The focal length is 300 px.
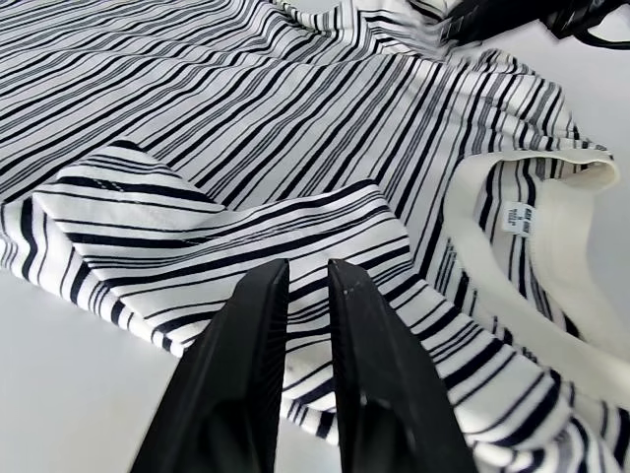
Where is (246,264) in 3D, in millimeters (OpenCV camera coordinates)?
(-31, 5, 130)

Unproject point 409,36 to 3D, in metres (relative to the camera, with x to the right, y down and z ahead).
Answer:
(0.091, -0.214, 0.296)

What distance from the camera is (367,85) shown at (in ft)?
0.843

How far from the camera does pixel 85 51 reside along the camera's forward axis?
0.233 m

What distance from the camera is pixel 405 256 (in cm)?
14.0

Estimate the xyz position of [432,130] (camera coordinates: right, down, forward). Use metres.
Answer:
(0.088, -0.095, 0.230)

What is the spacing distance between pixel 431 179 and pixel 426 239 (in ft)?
0.179

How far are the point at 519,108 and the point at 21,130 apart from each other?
0.358m

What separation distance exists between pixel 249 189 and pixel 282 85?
0.123m

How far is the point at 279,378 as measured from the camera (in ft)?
0.234

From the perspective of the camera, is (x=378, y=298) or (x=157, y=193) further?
(x=157, y=193)

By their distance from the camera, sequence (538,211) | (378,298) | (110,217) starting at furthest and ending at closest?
(538,211) → (110,217) → (378,298)

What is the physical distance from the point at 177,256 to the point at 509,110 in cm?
28.4

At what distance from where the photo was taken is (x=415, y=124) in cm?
23.3

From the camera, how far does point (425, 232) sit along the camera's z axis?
0.548ft

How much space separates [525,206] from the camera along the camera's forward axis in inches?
7.26

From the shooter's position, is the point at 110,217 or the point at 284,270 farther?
the point at 110,217

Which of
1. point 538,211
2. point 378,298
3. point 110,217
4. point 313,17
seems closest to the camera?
point 378,298

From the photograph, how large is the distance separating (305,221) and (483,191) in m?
0.123

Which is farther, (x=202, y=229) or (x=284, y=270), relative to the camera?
(x=202, y=229)

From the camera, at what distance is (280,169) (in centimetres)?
18.5

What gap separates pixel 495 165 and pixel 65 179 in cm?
24.1

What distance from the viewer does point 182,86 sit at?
0.224m
